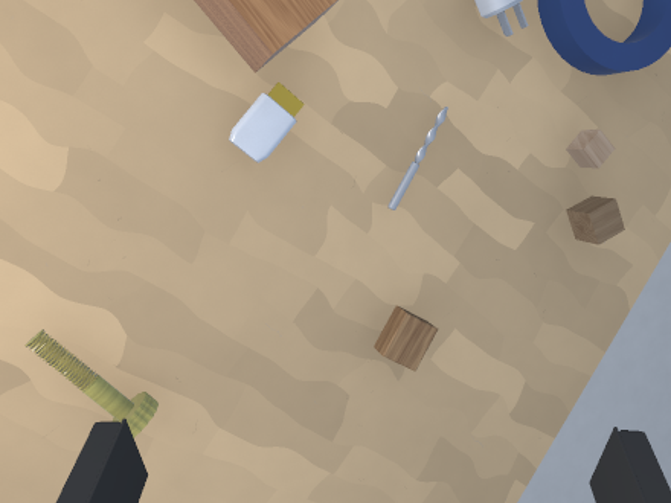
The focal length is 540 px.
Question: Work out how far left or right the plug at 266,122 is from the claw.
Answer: left 0.064 m

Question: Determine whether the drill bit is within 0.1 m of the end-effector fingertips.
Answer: no

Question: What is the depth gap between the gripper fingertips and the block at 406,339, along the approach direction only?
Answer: 0.181 m

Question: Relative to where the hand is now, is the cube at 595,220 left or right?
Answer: right

